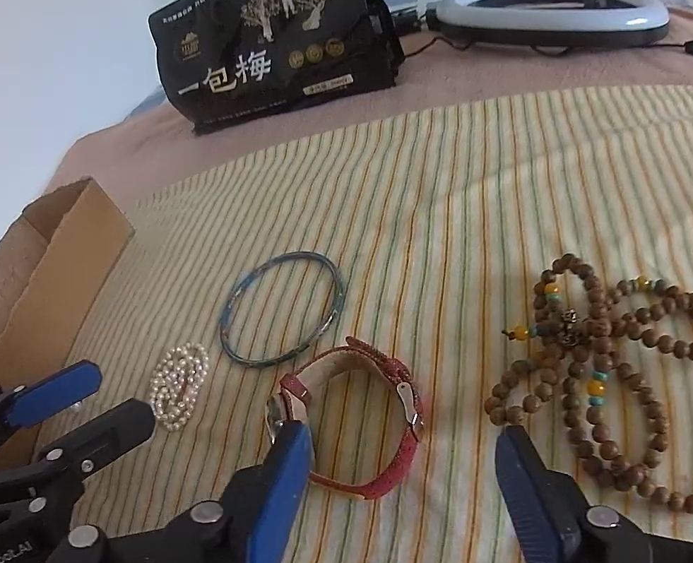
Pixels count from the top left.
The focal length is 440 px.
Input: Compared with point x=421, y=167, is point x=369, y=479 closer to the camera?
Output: Yes
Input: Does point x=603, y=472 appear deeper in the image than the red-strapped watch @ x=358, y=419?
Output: No
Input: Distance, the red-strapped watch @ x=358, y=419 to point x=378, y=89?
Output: 296 millimetres or so.
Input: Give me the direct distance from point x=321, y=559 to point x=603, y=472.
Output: It's about 106 millimetres.
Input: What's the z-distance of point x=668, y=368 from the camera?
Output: Roughly 129 millimetres.
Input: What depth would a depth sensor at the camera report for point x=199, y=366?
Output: Its depth is about 215 millimetres.
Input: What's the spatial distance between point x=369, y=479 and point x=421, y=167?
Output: About 179 millimetres.
